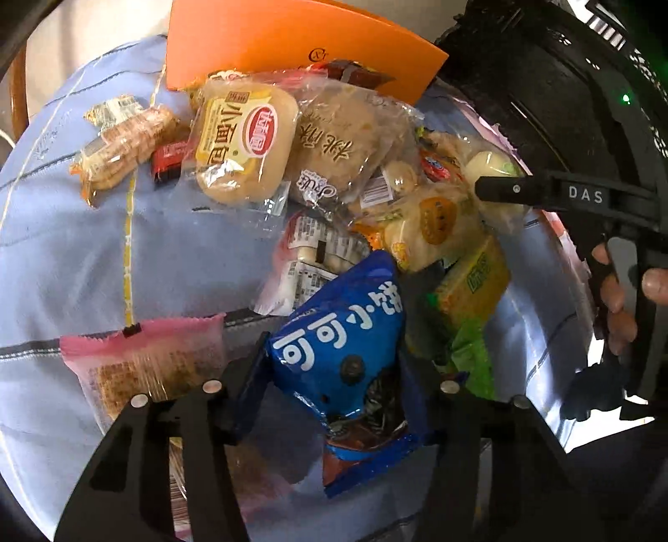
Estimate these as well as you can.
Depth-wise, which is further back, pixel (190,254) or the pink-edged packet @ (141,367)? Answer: Pixel (190,254)
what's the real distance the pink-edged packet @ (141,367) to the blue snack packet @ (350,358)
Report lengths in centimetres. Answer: 8.2 centimetres
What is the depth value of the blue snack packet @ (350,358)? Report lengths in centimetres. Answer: 9.3 centimetres
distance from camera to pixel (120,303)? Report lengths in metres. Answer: 0.104 metres
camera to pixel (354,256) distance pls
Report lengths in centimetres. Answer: 14.6 centimetres
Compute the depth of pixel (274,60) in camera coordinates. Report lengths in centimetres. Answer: 19.5 centimetres
